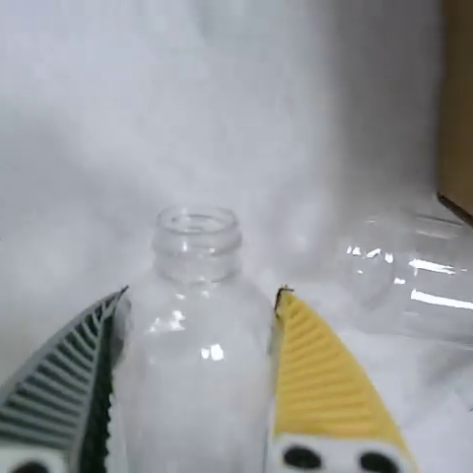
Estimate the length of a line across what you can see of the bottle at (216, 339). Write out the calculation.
Actual size ≈ 3.6 cm
Edges: (122, 339), (269, 339)
Size in pixels = 269 − 122 = 147 px
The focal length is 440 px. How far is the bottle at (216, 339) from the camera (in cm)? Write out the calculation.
Distance = focal length × actual size / size in pixels = 440 × 3.6 / 147 = 10.8 cm
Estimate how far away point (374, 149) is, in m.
0.154
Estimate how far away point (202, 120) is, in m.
0.149
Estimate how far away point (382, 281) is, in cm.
17.5
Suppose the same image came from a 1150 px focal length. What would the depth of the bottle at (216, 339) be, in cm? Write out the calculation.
Distance = focal length × actual size / size in pixels = 1150 × 3.6 / 147 = 28.2 cm
